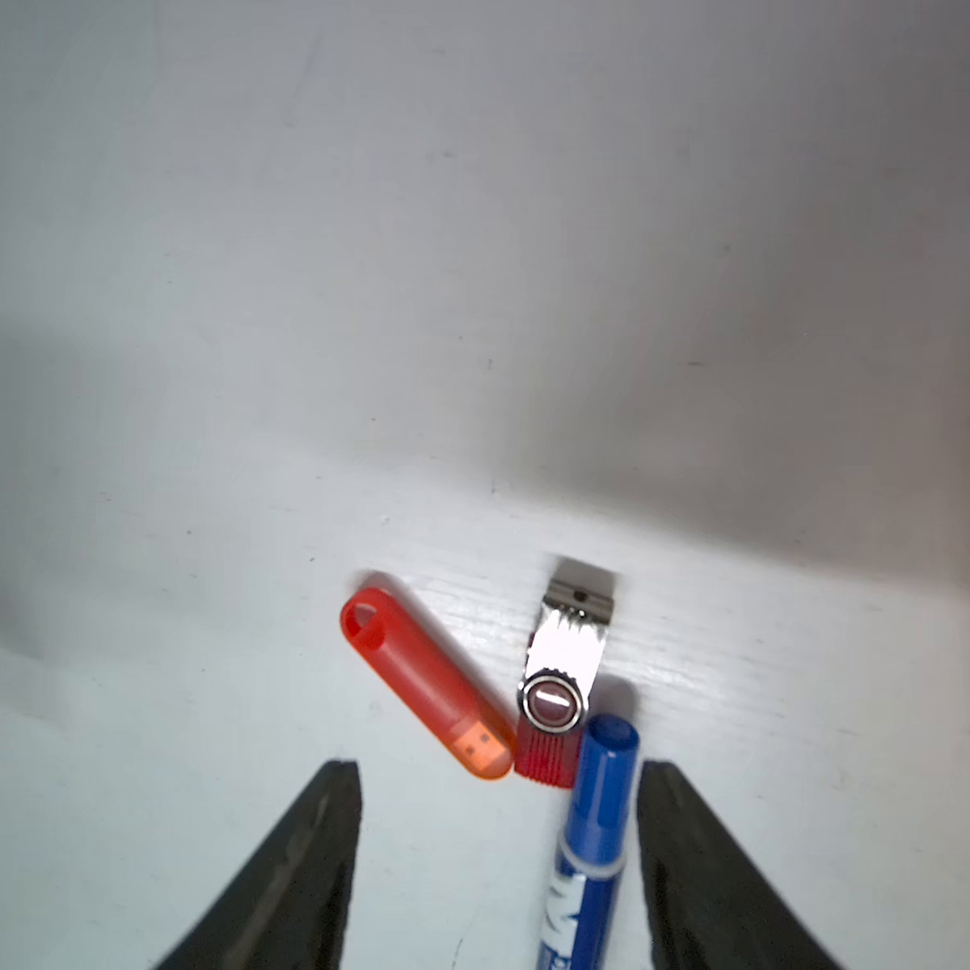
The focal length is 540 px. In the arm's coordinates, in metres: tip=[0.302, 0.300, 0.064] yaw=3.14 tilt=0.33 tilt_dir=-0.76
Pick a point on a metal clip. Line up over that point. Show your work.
Metal clip: pixel (564, 672)
Going straight down, the gripper lands at: (532, 639)
Gap right in the picture ≈ 0.009 m
Gap up in the picture ≈ -0.006 m
Picture right, in the arm's axes = (cos(yaw), sin(yaw)) = (cos(3.14), sin(3.14)) = (-1.000, 0.002)
Picture up, in the arm's axes = (-sin(yaw), cos(yaw)) = (-0.002, -1.000)
Move = gap right × picture right + gap up × picture up = 0.009 × (-1.000, 0.002) + (-0.006) × (-0.002, -1.000) = (-0.009, 0.006) m
New position = tip + move = (0.302, 0.300) + (-0.009, 0.006) = (0.293, 0.306) m
Distance to move = √((-0.009)² + 0.006²) = 0.011 m
Lined up before moving (within 0.02 m)? 0.011 < 0.02, so yes
